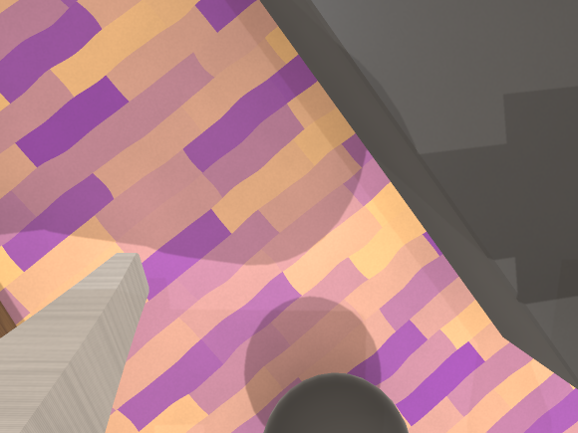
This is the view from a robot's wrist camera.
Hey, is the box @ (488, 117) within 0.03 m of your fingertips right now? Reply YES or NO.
NO.
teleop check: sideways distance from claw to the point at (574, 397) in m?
0.08 right
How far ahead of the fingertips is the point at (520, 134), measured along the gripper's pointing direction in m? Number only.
0.02
